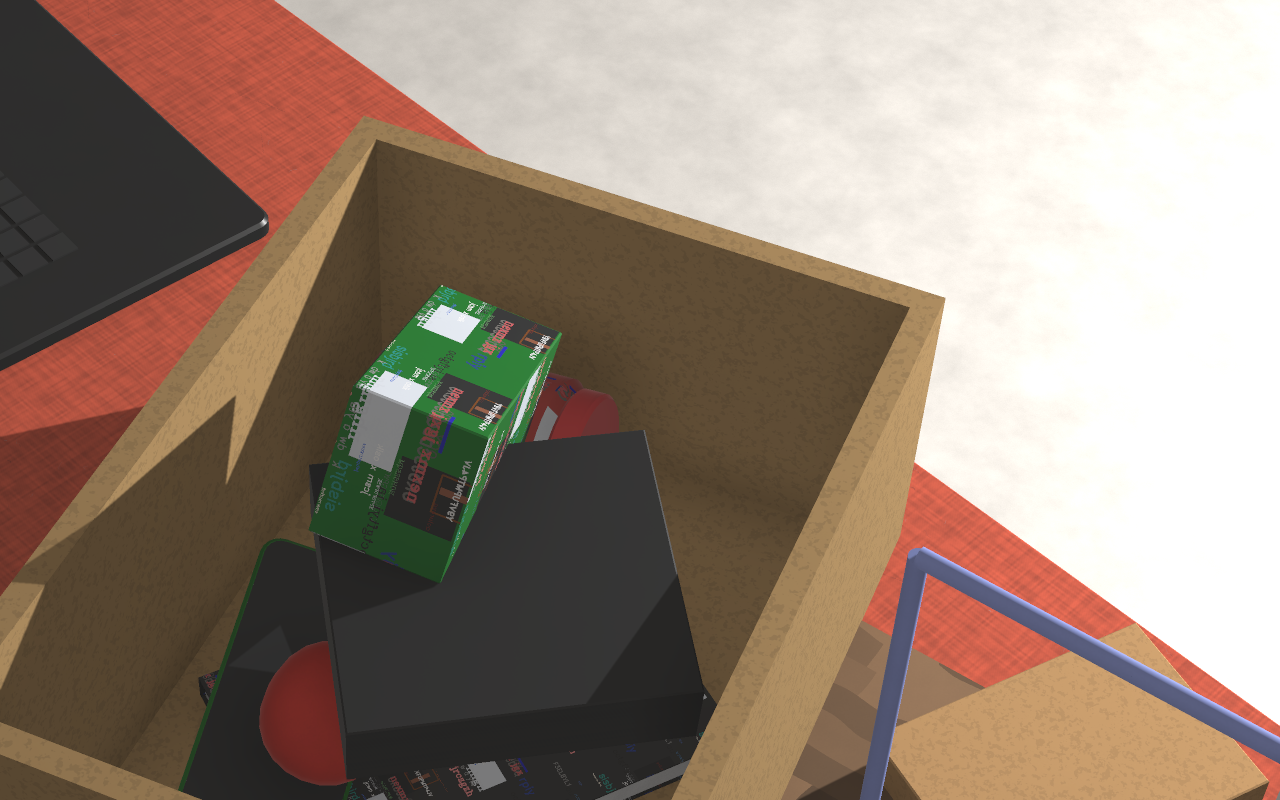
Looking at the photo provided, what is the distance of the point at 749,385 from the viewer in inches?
50.52

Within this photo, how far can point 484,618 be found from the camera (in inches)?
43.50

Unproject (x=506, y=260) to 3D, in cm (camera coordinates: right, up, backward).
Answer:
(-6.6, 6.9, -129.0)

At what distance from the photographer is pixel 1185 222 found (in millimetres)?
2527

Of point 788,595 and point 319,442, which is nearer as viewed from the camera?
point 788,595

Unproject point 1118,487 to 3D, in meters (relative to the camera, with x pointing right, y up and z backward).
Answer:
(0.419, -0.077, -2.285)

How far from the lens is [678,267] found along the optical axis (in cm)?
124.7

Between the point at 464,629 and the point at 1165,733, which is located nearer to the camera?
the point at 464,629

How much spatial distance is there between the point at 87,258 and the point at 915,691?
0.514 meters

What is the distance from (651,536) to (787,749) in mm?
126

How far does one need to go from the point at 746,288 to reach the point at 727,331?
0.033m

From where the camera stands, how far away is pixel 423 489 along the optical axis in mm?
1098

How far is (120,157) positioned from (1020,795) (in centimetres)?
63.7

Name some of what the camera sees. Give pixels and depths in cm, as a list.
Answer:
- box [518,621]: 110.6 cm

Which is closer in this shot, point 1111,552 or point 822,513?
point 822,513

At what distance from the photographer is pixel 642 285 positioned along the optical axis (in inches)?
49.79

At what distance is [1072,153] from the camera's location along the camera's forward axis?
258.9cm

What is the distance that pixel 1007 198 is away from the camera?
8.327 feet
